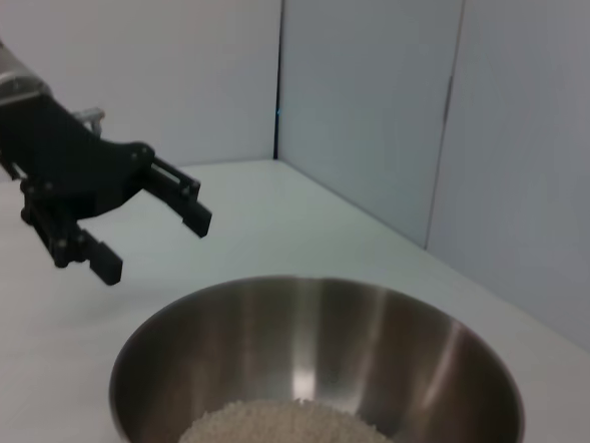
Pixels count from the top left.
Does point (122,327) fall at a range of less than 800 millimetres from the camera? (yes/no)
Yes

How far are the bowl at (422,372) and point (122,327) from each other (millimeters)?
264 millimetres

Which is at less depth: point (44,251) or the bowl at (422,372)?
The bowl at (422,372)

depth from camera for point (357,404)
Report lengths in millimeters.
417 millimetres

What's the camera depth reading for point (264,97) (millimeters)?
959 millimetres

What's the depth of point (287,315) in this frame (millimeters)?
442 millimetres

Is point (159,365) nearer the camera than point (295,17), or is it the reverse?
Point (159,365)

